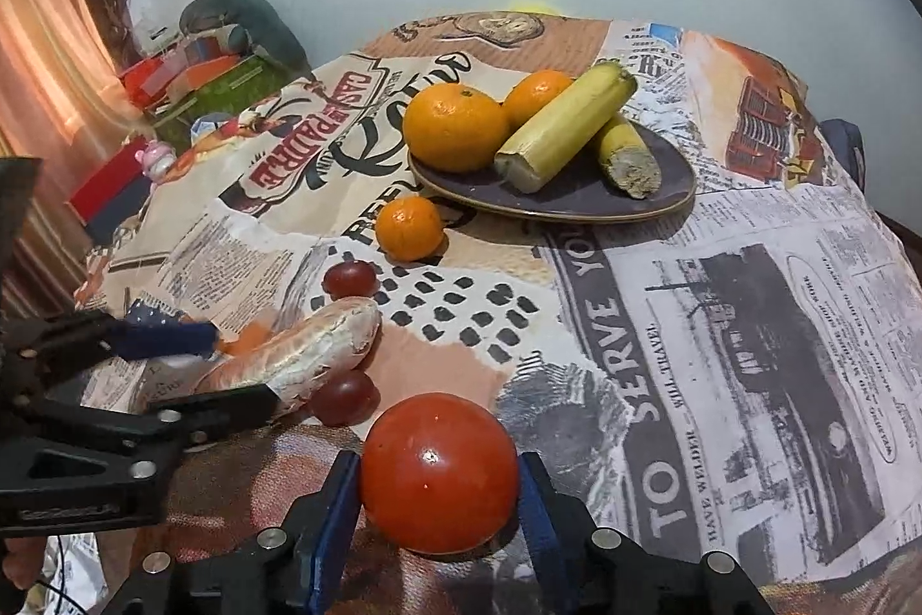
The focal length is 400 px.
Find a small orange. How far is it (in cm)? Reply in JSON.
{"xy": [411, 228], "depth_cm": 19.7}
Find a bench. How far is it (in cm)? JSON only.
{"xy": [769, 339], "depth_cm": 14.4}
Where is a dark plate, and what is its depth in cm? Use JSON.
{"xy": [659, 196], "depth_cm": 19.5}
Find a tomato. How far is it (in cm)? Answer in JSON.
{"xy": [439, 481], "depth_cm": 10.1}
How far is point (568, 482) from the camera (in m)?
0.131
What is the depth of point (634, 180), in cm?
19.6
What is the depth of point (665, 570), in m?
0.064
